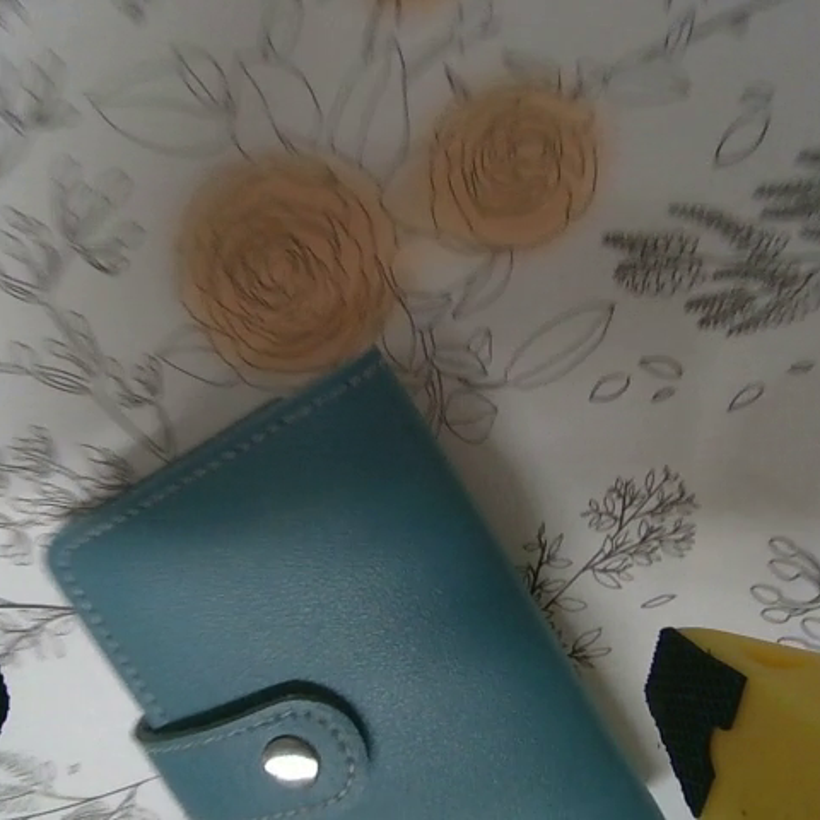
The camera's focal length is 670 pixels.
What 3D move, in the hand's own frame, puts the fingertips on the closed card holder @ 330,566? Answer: Estimate: 0.00m to the right, 0.00m up and 0.02m forward.
